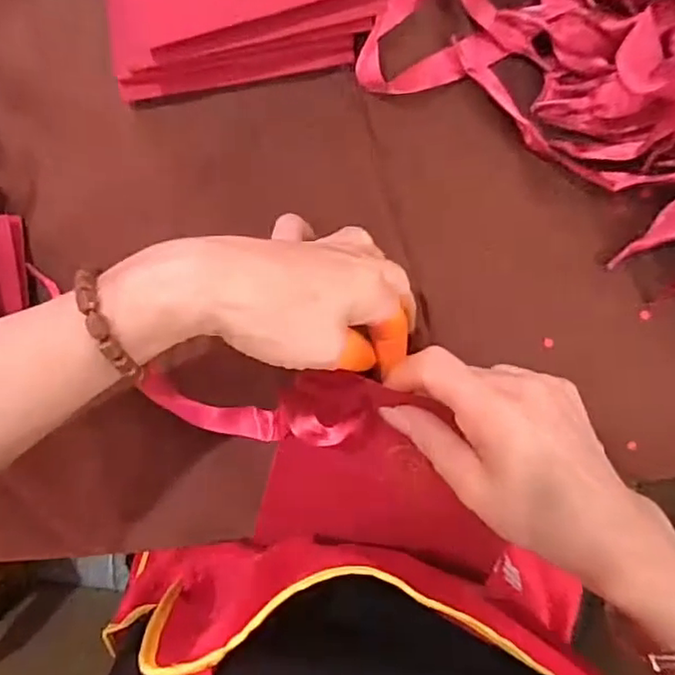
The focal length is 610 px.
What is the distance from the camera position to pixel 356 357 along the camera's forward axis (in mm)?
297

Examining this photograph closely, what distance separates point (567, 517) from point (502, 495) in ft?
0.084

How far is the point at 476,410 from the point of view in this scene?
0.858ft

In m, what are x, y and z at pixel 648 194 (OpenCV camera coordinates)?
(0.173, -0.082, 0.357)

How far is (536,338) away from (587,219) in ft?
0.244

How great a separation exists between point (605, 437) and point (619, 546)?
0.393 feet

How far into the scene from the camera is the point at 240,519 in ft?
1.197

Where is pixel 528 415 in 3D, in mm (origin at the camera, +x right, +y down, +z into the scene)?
(76, 31, 257)

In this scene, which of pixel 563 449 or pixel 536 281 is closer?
pixel 563 449

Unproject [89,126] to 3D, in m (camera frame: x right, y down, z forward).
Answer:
(-0.154, -0.131, 0.354)

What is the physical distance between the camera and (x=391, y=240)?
36.7 centimetres

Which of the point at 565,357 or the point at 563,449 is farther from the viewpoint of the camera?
the point at 565,357

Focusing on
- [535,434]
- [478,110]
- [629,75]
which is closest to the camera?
[535,434]

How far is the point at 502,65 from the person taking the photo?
0.350m

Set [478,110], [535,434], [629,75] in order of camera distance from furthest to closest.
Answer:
[478,110] → [629,75] → [535,434]

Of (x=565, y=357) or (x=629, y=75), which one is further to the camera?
(x=565, y=357)

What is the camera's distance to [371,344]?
0.984 feet

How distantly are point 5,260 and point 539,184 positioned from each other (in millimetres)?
320

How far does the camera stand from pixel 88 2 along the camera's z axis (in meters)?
0.348

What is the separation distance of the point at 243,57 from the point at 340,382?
189 millimetres

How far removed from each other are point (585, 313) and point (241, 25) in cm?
25.4

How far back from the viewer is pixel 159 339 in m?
0.230

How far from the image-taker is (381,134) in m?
0.358
